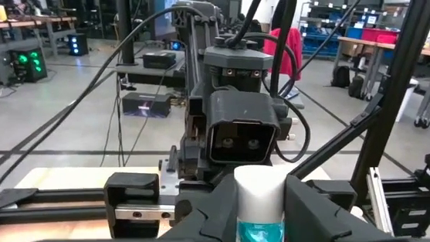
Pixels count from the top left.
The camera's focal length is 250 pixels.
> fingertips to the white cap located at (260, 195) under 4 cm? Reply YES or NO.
YES
